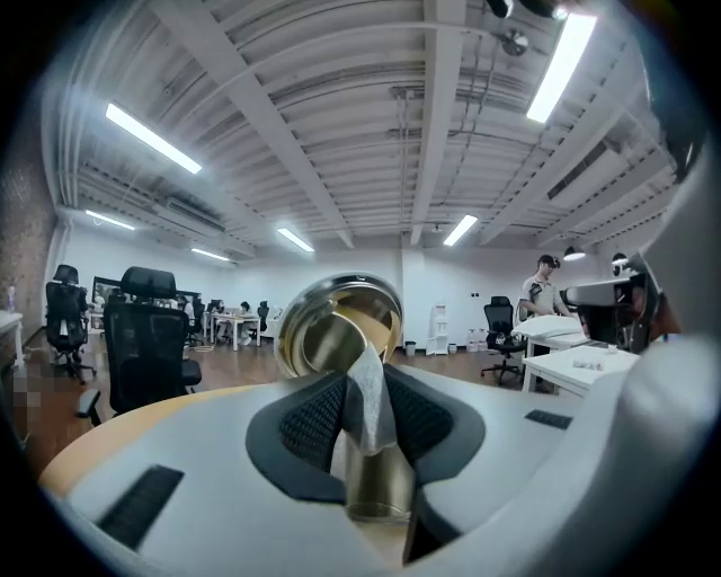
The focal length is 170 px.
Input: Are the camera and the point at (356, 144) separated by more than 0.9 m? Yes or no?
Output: Yes
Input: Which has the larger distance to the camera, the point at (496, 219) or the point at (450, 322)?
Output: The point at (450, 322)
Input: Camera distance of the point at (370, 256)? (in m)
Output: 4.35 m
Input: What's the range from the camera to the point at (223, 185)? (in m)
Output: 2.05 m
